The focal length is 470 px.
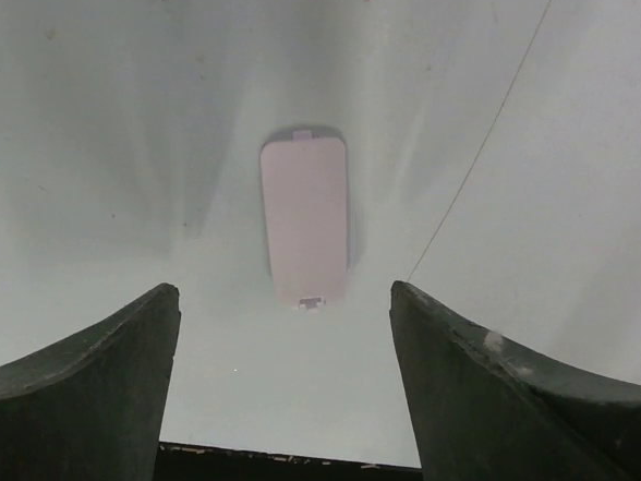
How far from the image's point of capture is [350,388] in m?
0.21

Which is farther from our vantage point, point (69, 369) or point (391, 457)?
point (391, 457)

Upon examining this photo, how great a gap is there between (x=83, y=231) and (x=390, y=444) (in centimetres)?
17.3

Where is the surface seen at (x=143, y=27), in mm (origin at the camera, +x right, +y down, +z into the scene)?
(-49, -59, 126)

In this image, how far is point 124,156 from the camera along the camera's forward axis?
0.14m

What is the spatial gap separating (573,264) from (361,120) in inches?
4.33

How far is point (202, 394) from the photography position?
0.20 meters

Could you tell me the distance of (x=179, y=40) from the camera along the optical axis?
129mm

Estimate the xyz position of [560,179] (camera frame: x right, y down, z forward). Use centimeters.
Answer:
(8.6, -2.2, 17.4)

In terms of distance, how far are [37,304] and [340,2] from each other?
0.14m

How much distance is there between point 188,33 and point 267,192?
5.4cm

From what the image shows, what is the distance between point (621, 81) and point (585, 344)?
0.385 ft

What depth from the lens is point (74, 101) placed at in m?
0.13

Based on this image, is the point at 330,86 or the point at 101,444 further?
the point at 330,86

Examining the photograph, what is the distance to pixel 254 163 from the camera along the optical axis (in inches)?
5.93

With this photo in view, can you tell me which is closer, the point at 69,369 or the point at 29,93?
the point at 69,369

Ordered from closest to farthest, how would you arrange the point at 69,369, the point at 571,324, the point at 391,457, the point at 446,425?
1. the point at 69,369
2. the point at 446,425
3. the point at 571,324
4. the point at 391,457

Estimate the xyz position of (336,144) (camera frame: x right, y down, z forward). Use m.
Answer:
(0.005, -0.031, 0.153)

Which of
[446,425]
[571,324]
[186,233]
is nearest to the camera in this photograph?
[446,425]

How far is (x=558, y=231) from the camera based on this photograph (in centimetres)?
18.6

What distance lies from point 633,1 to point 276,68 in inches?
4.34

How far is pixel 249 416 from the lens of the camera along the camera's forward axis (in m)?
0.21

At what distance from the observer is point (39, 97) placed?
129mm
